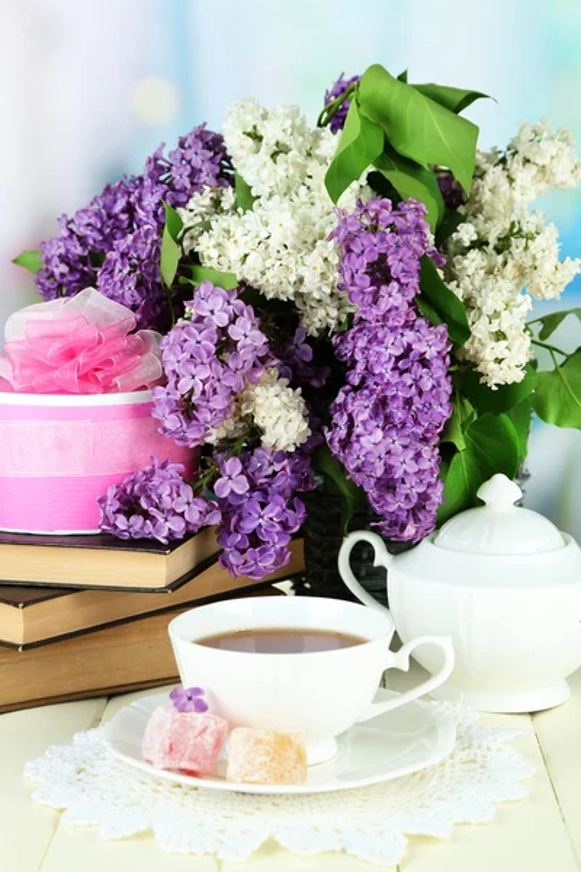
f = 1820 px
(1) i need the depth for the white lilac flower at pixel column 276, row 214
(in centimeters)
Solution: It's about 94.0cm away.
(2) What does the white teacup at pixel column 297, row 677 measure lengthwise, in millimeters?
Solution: Looks like 121mm.
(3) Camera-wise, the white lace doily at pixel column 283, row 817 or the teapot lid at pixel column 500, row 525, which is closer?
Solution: The white lace doily, by the look of it.
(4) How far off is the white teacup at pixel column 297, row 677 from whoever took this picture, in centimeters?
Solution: Approximately 81.1cm.
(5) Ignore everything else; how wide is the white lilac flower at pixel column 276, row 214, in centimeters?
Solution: Something like 10.0cm.
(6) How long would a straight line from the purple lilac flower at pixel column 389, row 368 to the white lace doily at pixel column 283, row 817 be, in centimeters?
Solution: I get 24.1cm.
